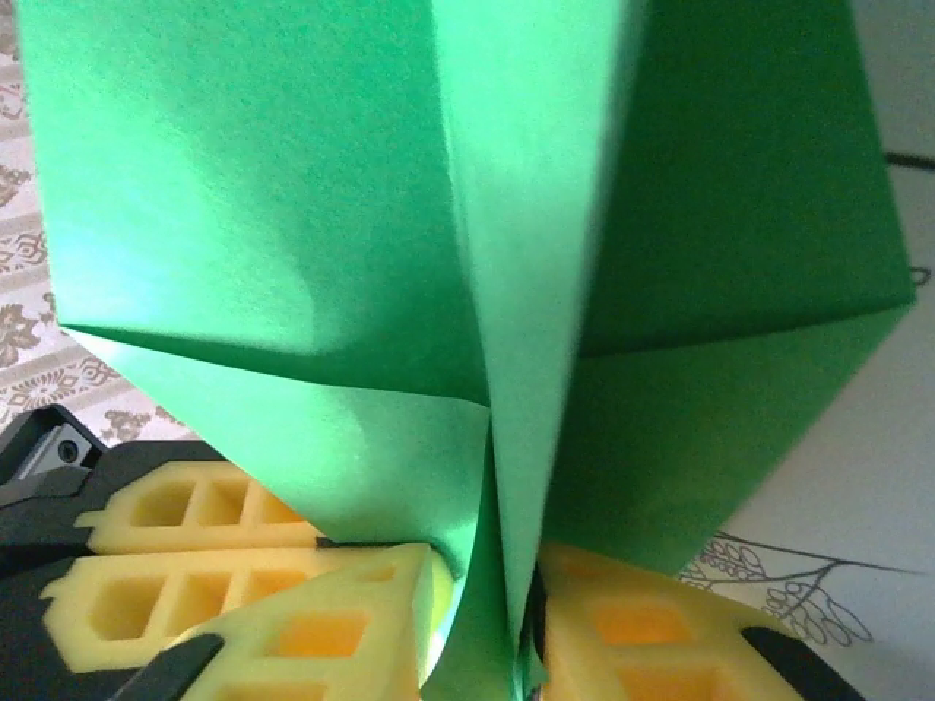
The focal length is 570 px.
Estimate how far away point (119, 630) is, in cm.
9.3
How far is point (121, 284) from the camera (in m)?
0.068
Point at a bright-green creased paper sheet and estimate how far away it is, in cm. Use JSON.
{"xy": [494, 273], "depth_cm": 5.5}
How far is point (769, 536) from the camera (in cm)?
6.7
